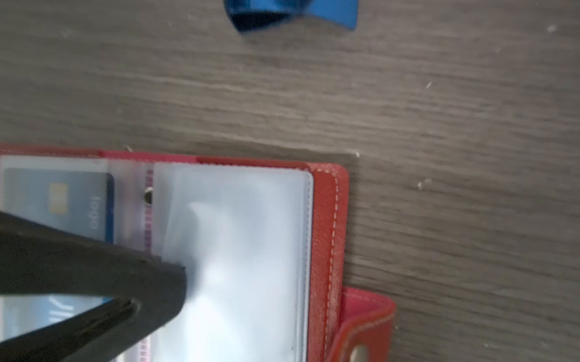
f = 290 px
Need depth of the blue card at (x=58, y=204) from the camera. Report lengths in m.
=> ~0.115m
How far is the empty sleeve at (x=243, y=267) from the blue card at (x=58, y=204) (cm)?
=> ~7.3cm
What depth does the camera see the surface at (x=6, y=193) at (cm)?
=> ~12.1cm
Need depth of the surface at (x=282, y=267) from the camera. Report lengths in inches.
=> ~3.7in
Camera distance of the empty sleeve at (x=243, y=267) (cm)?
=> ~9.8cm
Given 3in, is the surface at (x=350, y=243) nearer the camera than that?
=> no
